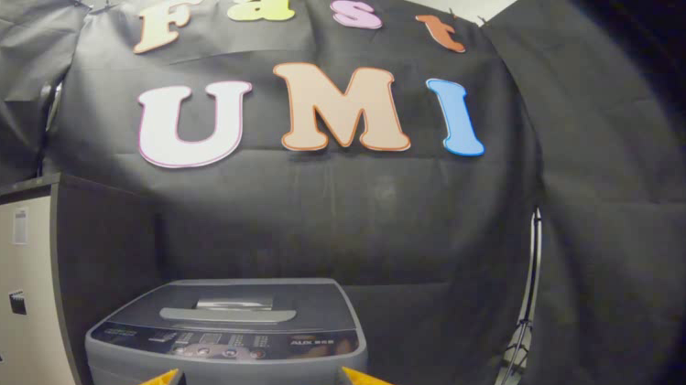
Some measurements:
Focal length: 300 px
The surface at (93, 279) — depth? Approximately 28.3cm.
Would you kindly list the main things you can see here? I can see colourful cut-out letters, dark sheeting, a grey machine with a control panel, part of a cabinet, some cables and two yellow gripper tips.
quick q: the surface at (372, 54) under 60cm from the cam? no
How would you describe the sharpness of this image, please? Slightly soft and grainy.
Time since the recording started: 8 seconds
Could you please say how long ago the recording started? 8 seconds ago.
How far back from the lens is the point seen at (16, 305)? Around 19.4cm.
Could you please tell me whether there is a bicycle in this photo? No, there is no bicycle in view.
